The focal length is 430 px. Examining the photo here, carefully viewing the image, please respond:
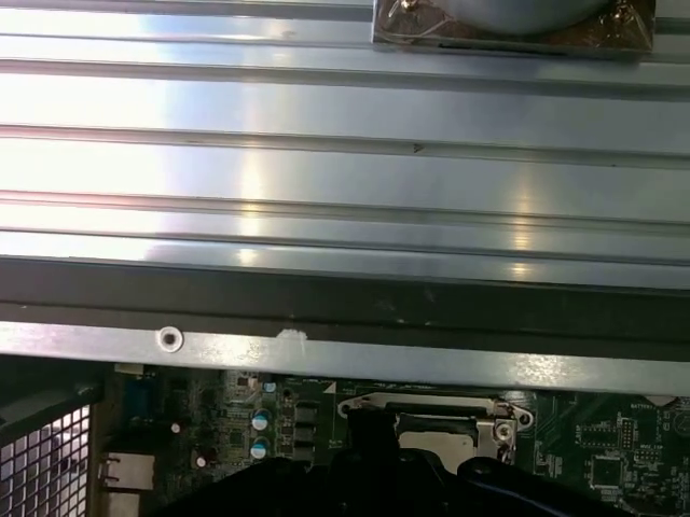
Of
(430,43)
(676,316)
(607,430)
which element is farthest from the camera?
(430,43)

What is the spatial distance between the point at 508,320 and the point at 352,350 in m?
0.03

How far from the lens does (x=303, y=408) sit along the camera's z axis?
0.22m

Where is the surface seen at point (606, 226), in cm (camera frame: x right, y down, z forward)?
(15.8, -2.2, 25.3)

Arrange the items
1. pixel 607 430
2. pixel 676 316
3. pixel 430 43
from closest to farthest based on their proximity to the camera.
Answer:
pixel 676 316, pixel 607 430, pixel 430 43

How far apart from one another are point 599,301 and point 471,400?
0.534 feet

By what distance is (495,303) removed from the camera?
0.252 ft

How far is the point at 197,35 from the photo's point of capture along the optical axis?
0.25 metres

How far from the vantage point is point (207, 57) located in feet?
0.83

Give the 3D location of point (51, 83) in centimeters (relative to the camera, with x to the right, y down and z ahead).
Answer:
(-17.6, -10.9, 25.6)

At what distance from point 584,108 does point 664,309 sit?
0.716ft

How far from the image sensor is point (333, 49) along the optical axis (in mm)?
253

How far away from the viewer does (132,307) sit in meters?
0.08

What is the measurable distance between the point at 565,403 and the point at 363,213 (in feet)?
0.50

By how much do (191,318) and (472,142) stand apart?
0.22 metres

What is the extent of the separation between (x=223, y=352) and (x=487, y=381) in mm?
49

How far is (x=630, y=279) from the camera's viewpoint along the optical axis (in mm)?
251

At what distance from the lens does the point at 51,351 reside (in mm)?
81

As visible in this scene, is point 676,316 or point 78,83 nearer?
point 676,316

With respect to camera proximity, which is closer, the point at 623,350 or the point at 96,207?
the point at 623,350

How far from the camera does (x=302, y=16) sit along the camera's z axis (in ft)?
0.83

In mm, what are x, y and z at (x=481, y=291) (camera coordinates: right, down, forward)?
(25, 5, 77)

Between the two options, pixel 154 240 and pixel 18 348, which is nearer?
pixel 18 348
